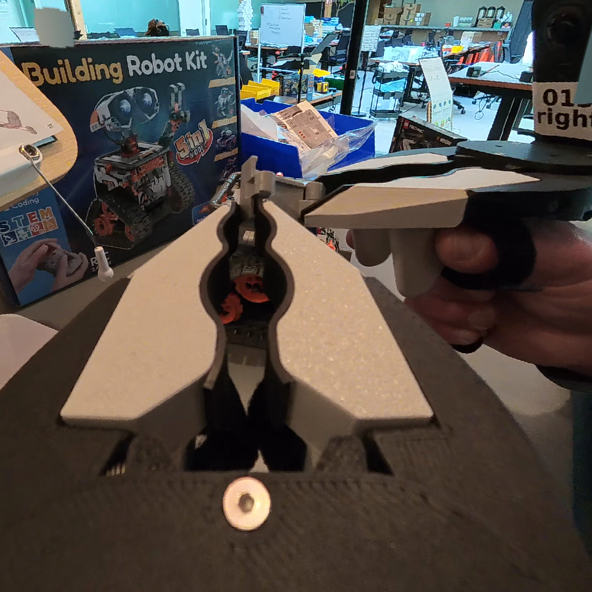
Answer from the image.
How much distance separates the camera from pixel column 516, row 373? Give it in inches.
About 14 in
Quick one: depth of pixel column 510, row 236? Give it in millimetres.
About 172 mm
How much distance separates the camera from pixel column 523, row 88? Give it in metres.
About 2.20 m
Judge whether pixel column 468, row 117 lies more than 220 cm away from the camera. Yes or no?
Yes
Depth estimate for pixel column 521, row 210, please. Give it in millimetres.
About 161 mm
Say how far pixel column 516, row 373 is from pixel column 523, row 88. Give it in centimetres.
About 252 cm
